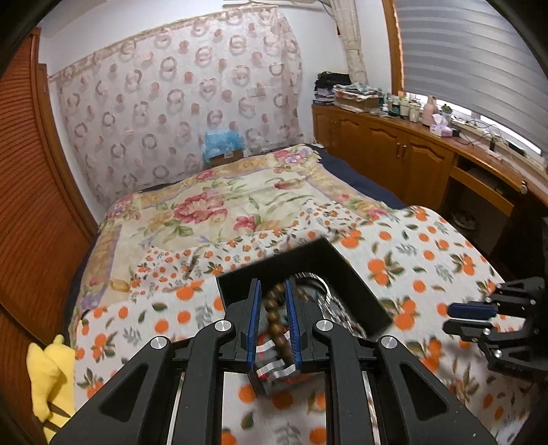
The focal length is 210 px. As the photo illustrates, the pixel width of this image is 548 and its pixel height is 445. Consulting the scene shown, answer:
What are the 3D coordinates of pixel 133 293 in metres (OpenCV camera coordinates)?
(-0.473, 0.204, 0.578)

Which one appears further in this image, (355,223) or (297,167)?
(297,167)

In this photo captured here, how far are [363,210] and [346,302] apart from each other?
2.213 ft

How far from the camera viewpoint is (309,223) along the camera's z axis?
0.679 metres

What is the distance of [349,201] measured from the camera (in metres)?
0.866

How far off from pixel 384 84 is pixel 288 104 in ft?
3.150

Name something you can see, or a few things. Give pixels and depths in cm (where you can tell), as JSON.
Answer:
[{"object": "box", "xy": [346, 274], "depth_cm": 20.9}, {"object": "beads", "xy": [276, 326]}, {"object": "yellow plush toy", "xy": [51, 380]}, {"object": "floral quilt", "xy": [223, 209], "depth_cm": 93.2}]

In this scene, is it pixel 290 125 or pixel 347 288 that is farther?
pixel 290 125

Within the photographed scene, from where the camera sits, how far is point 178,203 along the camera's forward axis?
104.6 centimetres

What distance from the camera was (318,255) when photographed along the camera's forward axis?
242mm

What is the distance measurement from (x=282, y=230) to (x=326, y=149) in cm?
163.1

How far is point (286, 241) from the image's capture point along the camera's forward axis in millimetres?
651

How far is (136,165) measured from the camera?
1.580 meters

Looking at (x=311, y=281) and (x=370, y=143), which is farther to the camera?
(x=370, y=143)

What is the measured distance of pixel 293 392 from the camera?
6.32 inches

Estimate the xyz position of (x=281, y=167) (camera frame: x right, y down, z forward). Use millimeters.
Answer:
(47, -389, 1213)

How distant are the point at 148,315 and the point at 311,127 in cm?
226.7

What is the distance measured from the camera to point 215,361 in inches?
2.38
